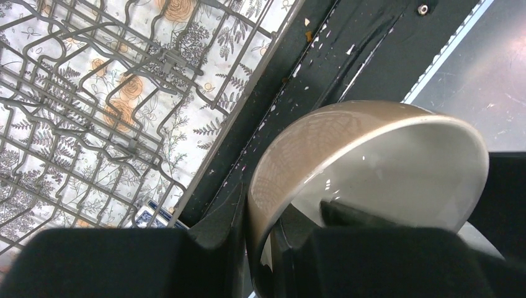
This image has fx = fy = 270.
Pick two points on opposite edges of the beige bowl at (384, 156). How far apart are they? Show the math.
True span ≈ 10.2 cm
Edge pixels: (248, 192), (487, 152)
Span in the image = √((487 − 248)² + (192 − 152)²) = 242 px
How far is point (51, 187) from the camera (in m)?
0.357
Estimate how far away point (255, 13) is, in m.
0.276
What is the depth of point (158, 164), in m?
0.337
